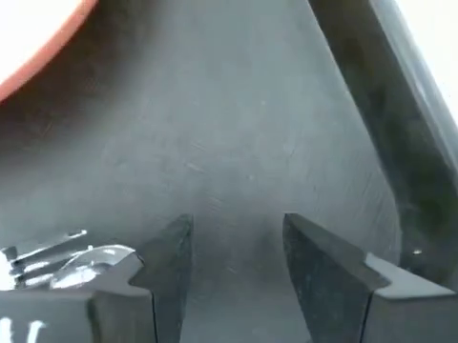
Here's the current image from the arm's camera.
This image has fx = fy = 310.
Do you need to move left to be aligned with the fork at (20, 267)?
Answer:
Yes
